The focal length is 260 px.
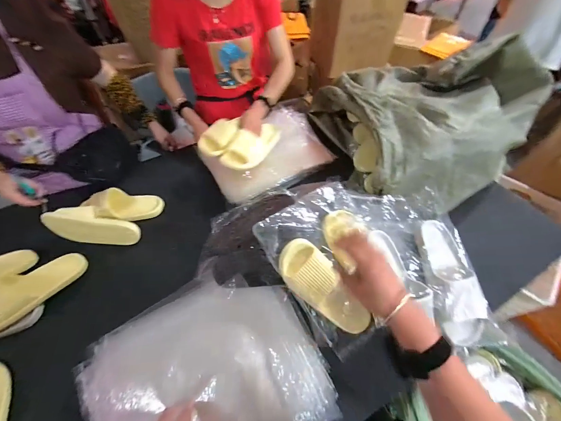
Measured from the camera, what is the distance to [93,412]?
48.5 cm

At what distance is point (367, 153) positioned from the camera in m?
0.819

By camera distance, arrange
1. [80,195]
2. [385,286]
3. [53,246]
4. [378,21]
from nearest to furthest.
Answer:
[385,286], [80,195], [53,246], [378,21]

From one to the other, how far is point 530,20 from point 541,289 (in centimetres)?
136.0

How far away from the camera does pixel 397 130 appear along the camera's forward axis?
27.24 inches

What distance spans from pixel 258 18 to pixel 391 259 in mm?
828

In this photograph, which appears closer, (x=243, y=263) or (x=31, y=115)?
(x=243, y=263)

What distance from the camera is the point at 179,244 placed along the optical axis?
836 millimetres

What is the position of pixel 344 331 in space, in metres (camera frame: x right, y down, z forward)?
(0.149, 0.282, 0.595)

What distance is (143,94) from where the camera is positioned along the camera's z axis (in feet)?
4.469

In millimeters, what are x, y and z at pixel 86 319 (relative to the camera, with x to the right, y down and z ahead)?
(-507, 287, 671)

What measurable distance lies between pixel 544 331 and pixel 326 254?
1.501 metres

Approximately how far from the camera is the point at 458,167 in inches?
27.06

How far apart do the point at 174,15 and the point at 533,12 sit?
175.5 centimetres

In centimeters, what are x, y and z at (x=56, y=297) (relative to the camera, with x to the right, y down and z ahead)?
(-58.4, 22.8, 66.8)

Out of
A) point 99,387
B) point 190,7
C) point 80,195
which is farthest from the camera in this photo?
point 80,195

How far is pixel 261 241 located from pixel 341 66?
1.574 metres

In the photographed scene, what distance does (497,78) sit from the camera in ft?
2.575

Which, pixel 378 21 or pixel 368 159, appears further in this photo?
pixel 378 21

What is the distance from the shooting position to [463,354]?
99.7 centimetres

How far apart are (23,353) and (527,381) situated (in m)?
1.551

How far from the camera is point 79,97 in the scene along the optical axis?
0.785 metres
